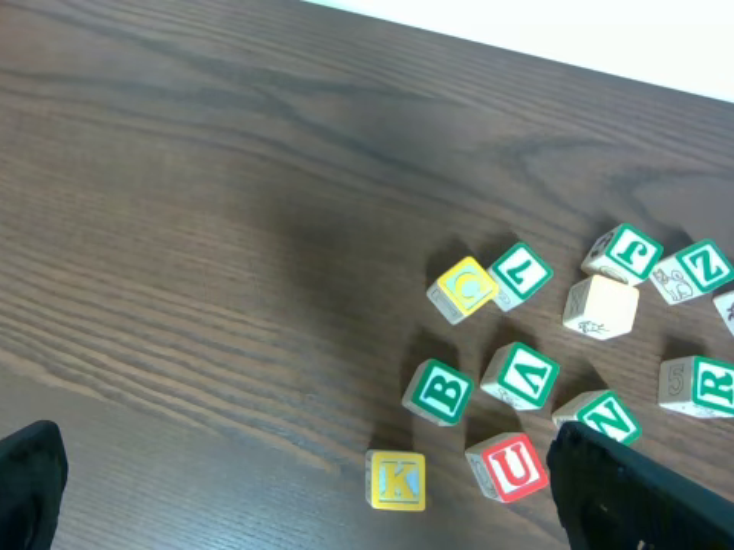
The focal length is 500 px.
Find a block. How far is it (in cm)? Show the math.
Pixel: (603, 300)
Opposite edges: (591, 337), (610, 280)
Size in the image = sqrt((610 - 591)^2 + (337 - 280)^2) = 60 px
Physical size: about 3.9 cm
Distance = focal length * physical size / size in the image = 500 * 3.9 / 60 = 32.5 cm
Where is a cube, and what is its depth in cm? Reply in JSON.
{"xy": [511, 475], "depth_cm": 27.8}
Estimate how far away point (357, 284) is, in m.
0.34
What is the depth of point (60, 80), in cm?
39.3
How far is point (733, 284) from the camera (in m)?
0.35
